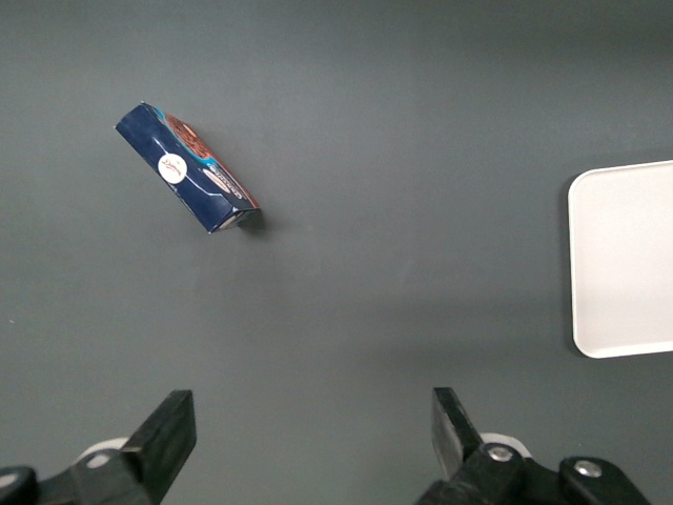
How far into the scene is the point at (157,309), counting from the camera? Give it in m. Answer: 0.567 meters
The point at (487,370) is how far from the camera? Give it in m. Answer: 0.567 meters
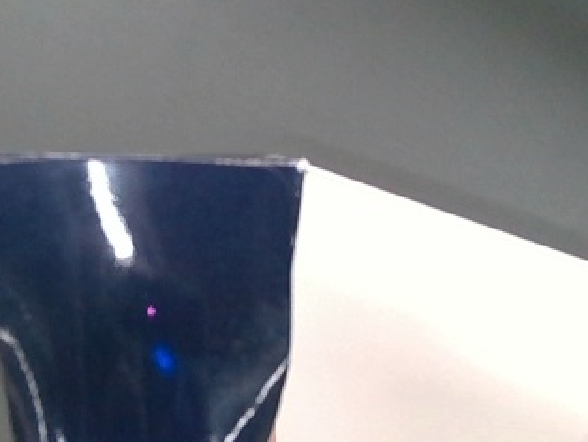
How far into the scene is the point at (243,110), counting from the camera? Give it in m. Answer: 0.504 meters
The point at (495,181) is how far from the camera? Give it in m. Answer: 0.550 meters
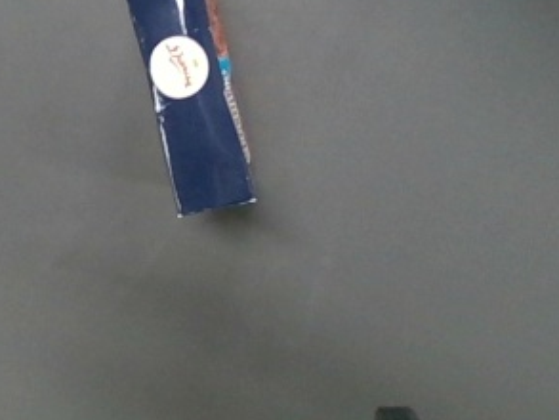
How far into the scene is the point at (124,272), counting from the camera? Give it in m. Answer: 0.491 meters
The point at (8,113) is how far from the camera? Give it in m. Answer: 0.471 meters
